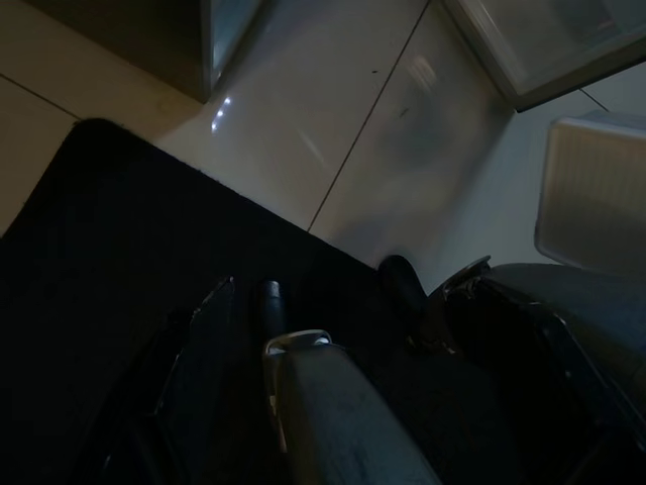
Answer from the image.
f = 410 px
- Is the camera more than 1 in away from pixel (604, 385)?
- Yes
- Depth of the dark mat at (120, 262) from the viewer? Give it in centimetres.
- Maybe 60.4 cm.
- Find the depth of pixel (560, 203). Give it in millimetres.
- It's roughly 367 mm from the lens.
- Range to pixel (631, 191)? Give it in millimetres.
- The camera is 314 mm from pixel (631, 191).
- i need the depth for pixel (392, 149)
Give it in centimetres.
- Looks like 73.5 cm.
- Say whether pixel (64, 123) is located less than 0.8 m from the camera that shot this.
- Yes
